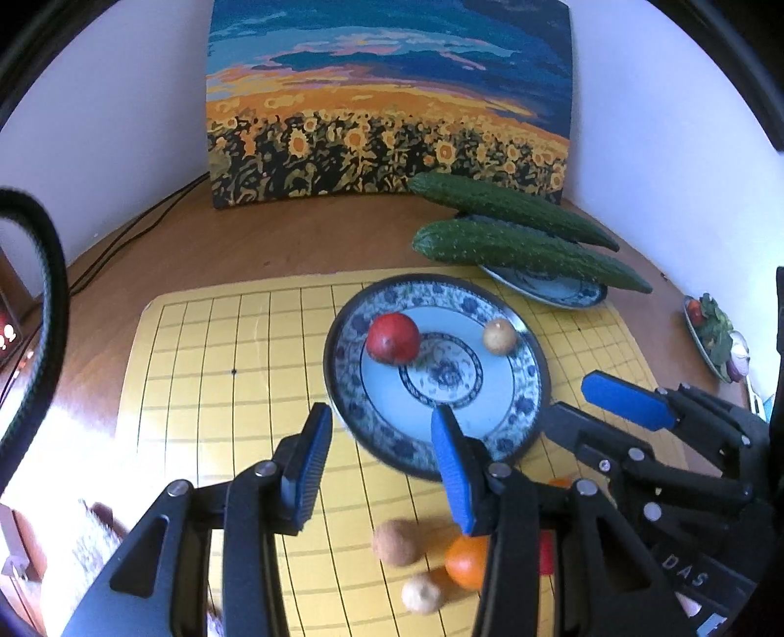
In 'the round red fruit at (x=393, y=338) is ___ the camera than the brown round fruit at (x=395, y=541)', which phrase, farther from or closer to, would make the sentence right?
Farther from

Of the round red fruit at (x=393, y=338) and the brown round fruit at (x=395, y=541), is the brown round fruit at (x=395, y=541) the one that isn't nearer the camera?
No

